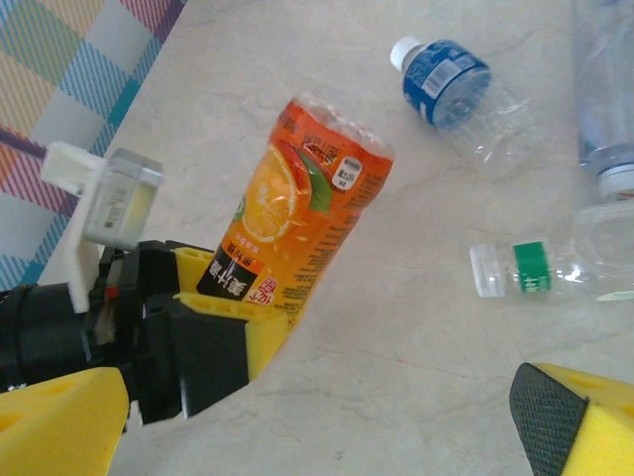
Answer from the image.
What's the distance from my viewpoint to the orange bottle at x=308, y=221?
Approximately 192mm.

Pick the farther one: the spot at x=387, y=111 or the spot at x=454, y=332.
The spot at x=387, y=111, it's more distant.

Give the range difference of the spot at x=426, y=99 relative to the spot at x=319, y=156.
by 159mm

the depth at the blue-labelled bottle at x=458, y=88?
Around 319mm.

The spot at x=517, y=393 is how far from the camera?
Its depth is about 91mm.

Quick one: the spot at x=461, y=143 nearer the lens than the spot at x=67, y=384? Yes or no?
no

